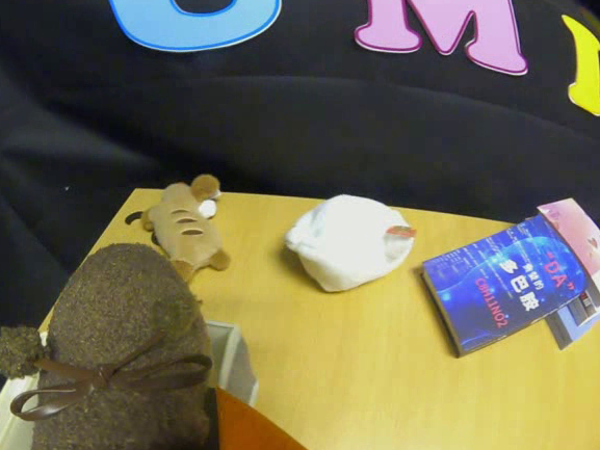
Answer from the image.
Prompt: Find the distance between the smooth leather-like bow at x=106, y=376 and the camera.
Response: 9.4 cm

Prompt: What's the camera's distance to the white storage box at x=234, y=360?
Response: 26.6 cm

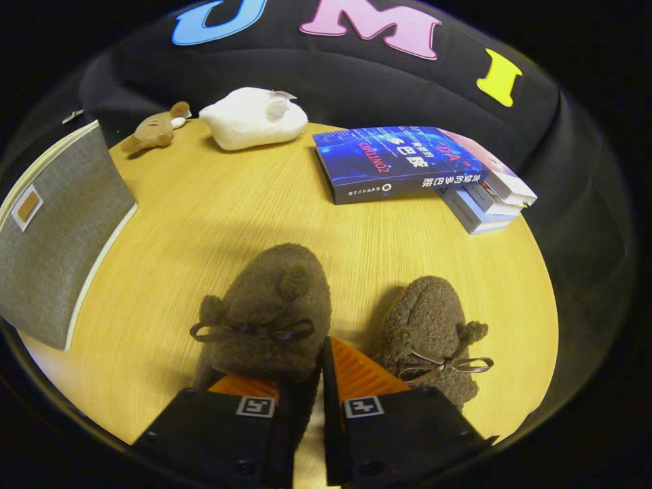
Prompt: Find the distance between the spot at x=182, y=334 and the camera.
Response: 16.2 cm

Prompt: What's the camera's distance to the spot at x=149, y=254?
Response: 20.7 cm

